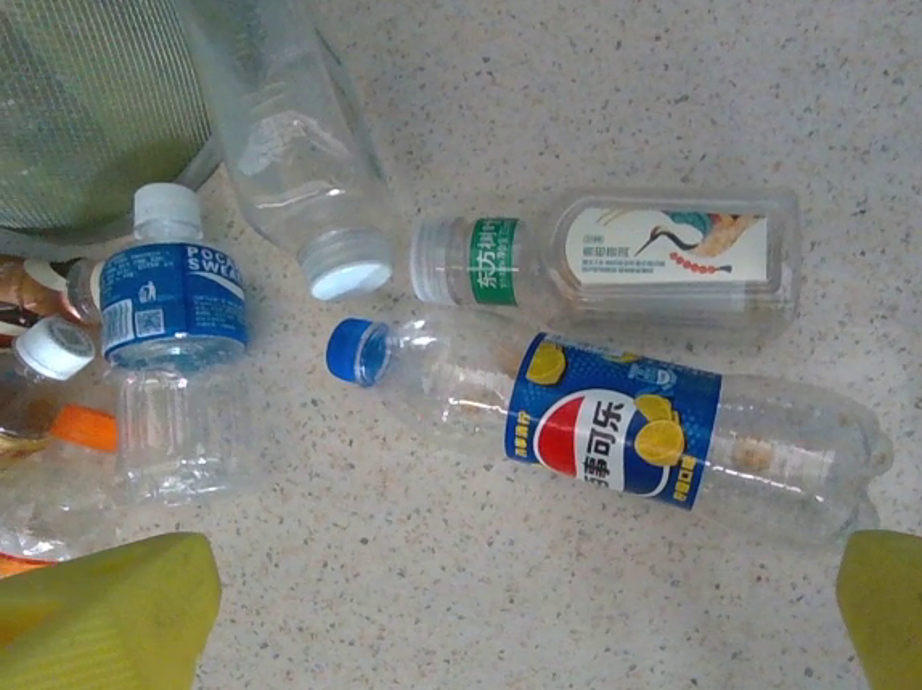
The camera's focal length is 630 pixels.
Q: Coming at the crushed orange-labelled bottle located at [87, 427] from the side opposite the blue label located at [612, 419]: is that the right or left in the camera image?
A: left
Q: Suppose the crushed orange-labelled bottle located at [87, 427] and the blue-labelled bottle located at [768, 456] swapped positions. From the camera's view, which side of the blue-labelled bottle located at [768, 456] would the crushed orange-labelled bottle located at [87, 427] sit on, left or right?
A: right
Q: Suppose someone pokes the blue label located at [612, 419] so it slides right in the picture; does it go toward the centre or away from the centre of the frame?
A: away from the centre
